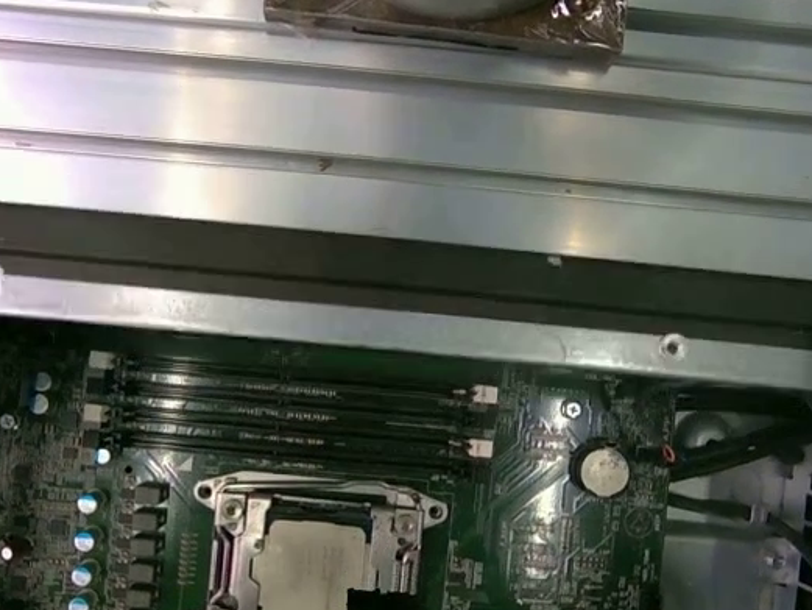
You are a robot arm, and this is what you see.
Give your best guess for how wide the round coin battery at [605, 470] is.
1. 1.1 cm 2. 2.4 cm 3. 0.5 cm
2.
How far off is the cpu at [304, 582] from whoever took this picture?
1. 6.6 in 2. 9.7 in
2.
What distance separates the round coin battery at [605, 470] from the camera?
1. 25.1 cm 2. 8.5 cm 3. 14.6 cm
1.
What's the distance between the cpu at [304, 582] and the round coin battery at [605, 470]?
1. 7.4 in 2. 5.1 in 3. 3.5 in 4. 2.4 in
2.
